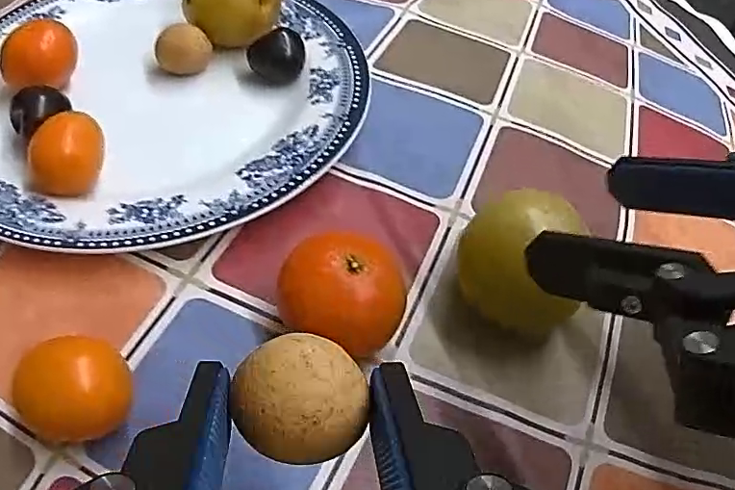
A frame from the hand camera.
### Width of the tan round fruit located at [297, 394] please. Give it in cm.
2.6 cm

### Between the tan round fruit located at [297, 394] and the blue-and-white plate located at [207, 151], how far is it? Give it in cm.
16.0 cm

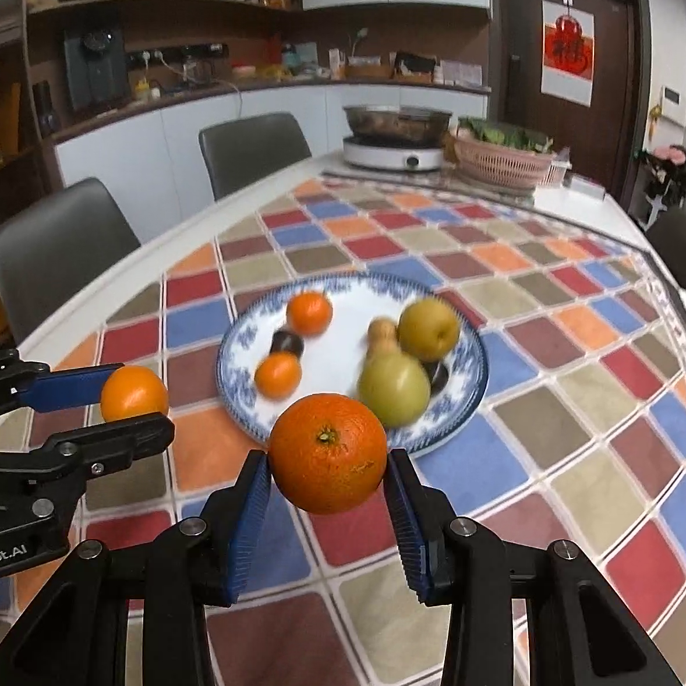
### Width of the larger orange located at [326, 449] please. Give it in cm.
3.8 cm

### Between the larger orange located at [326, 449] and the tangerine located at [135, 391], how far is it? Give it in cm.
7.9 cm

